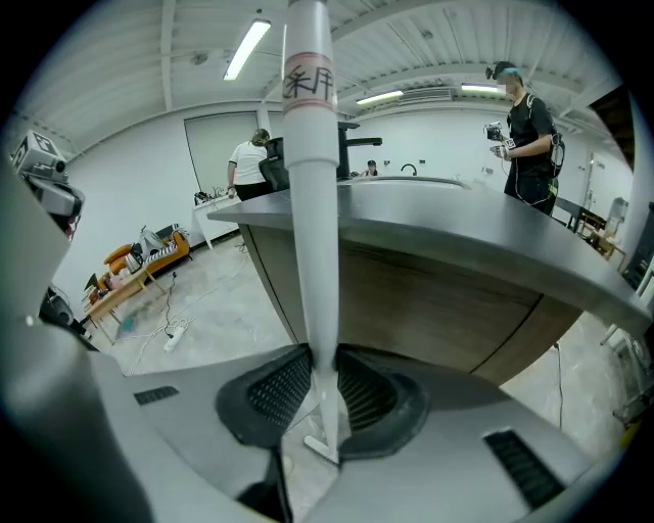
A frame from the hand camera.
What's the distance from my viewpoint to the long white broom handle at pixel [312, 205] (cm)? approximately 6.8 centimeters
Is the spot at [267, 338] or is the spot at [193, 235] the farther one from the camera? the spot at [193, 235]
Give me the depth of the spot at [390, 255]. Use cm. approximately 11.7 centimeters
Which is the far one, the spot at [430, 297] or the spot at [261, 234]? the spot at [261, 234]
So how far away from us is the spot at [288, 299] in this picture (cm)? approximately 29.1 centimeters
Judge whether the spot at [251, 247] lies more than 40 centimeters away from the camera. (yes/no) no
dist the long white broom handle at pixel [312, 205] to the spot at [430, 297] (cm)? approximately 11.1 centimeters
